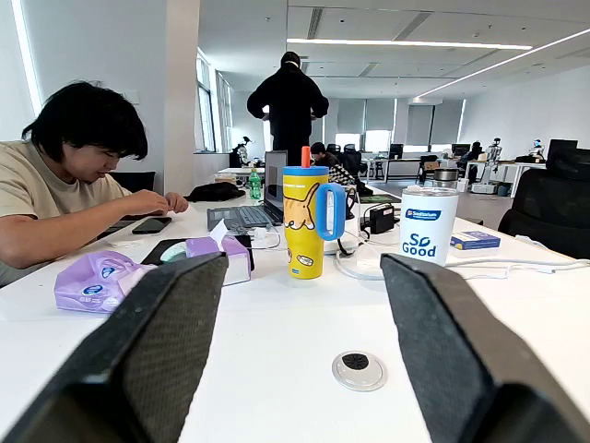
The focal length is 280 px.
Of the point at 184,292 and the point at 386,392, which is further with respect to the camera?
the point at 386,392

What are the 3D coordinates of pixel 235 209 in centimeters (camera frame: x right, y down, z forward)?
(-26.0, -12.2, 110.6)

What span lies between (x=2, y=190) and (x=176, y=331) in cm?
84.9

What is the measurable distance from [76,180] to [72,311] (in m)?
0.56

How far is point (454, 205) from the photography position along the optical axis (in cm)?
44.4

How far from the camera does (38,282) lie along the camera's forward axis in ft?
1.72

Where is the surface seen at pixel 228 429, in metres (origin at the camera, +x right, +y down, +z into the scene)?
(-0.063, 0.163, 0.242)

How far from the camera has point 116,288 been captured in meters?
0.41

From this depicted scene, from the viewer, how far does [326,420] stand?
0.822 feet

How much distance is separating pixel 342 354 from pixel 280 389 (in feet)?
0.28

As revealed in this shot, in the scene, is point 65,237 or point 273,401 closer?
point 273,401

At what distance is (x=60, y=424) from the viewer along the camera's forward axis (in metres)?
0.04

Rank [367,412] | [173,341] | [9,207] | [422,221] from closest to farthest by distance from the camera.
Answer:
1. [173,341]
2. [367,412]
3. [422,221]
4. [9,207]

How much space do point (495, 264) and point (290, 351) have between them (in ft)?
1.65

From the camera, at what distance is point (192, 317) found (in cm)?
7.3

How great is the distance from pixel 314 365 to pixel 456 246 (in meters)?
0.54

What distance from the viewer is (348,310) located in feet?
1.40

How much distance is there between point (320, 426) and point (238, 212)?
0.88 meters

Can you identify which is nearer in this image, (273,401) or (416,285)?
(416,285)

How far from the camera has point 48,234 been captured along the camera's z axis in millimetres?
606

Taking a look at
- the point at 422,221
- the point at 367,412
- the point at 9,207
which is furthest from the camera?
the point at 9,207

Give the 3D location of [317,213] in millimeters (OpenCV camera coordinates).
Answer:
(30, -48, 497)

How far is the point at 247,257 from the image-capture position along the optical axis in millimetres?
520
